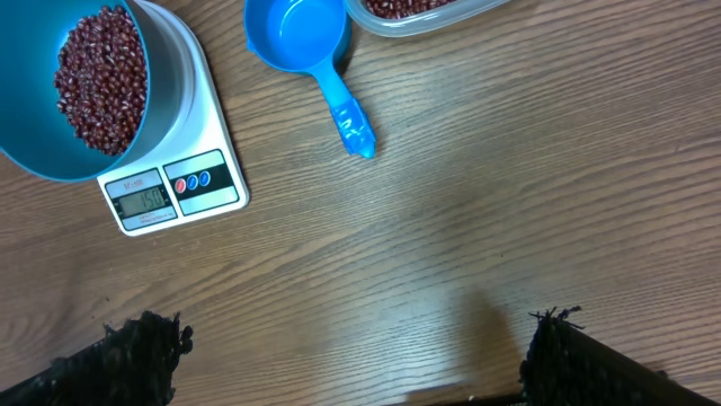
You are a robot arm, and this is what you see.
(1) Is the gripper to the left of the bowl at x=27, y=113 in the image? (Y/N)
Solution: N
(2) which direction should the robot hand go, and how much, to face the scale at x=198, y=113 straight on
Give it in cm. Answer in a sentence.
Solution: Before approaching the scale at x=198, y=113, the arm must first move 15.3 cm to the left and 0.4 cm up.
(3) how far ahead of the gripper tips is the scale at x=198, y=113 along its axis
Give it in cm. Answer in a sentence.
Solution: The approach-axis offset between the TCP and the scale at x=198, y=113 is 27.7 cm.
